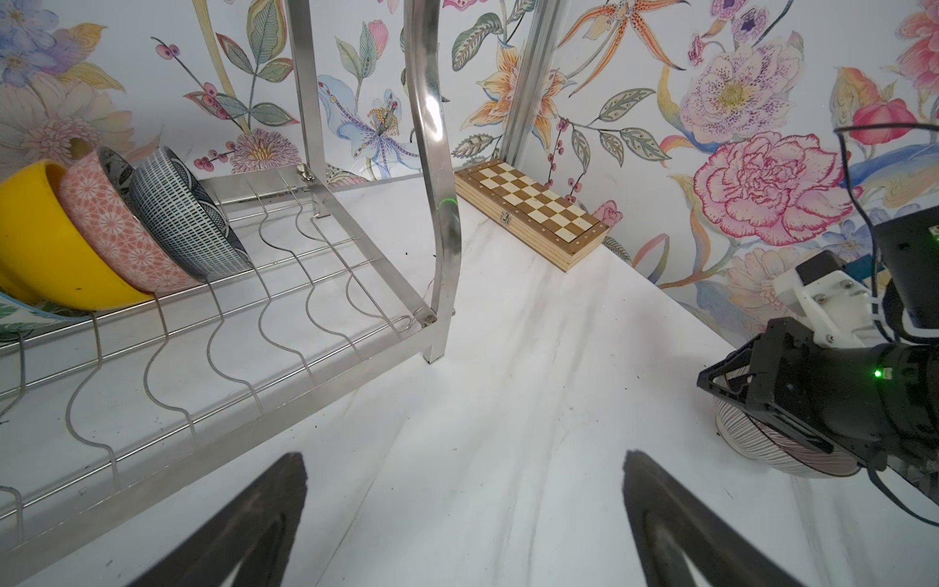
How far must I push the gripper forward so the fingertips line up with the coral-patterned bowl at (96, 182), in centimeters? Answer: 17.3 centimeters
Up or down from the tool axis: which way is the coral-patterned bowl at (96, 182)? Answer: Up
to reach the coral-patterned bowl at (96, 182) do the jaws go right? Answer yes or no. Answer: No
